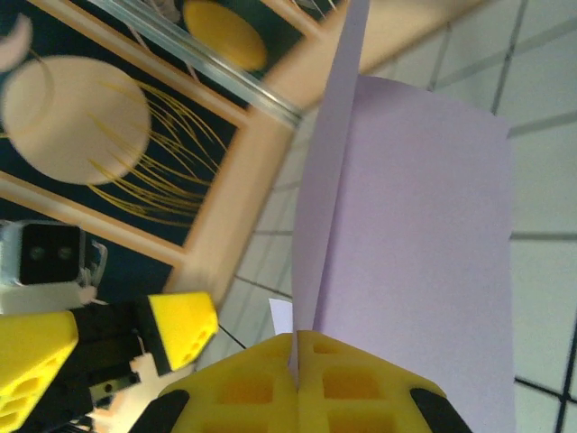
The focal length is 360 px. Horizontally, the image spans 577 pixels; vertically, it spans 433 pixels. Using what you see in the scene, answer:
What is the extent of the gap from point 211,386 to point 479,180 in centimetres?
31.8

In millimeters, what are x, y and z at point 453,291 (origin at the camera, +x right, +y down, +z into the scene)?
(136, 58, 290)

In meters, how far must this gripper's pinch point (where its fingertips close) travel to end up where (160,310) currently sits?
0.20

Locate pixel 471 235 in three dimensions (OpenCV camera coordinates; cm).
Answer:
(15.5, 1.3, 29.9)

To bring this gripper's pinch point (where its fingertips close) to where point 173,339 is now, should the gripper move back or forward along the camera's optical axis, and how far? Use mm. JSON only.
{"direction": "forward", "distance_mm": 159}

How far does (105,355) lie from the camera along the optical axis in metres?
0.24

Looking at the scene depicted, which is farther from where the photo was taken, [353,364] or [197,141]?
[197,141]

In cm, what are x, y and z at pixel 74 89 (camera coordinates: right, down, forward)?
(-42.1, -25.7, 69.4)

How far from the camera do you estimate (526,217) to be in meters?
0.27

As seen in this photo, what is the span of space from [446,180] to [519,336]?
149 millimetres

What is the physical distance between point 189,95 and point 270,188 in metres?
0.28

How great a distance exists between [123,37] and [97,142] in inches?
9.10

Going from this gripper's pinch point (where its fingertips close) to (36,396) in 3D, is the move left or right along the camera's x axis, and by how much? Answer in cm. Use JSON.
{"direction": "left", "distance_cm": 11.5}

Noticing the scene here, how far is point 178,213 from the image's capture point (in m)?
0.77

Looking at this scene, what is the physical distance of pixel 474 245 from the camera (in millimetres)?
294

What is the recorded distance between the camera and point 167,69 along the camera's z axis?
77.3cm

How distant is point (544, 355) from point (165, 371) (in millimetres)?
252

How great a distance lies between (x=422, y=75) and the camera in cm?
47.3

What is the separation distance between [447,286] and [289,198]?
417 millimetres

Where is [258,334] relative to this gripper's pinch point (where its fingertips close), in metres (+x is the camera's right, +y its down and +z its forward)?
(-0.048, 0.141, 0.456)

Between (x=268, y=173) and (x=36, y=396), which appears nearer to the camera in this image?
(x=36, y=396)

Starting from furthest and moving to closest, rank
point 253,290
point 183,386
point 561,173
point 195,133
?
point 195,133, point 253,290, point 561,173, point 183,386

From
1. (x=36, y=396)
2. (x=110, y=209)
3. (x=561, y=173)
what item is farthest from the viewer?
(x=110, y=209)

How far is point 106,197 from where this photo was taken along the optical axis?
71.1 cm

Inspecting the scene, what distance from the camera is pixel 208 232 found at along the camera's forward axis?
797 millimetres

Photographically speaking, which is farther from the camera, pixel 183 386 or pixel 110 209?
pixel 110 209

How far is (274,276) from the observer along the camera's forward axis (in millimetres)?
590
